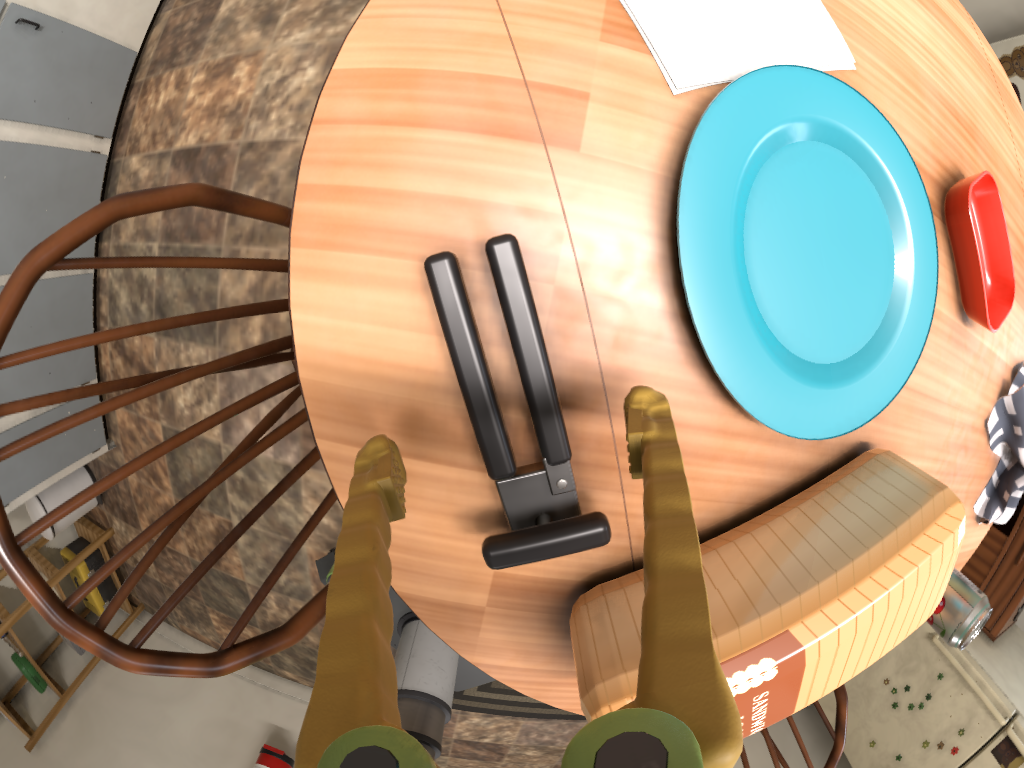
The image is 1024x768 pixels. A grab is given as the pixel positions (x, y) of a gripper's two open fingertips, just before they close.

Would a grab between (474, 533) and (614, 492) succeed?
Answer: Yes

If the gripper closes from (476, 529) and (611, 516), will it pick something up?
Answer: Yes

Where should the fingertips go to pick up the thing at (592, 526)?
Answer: [[470, 503], [612, 525]]

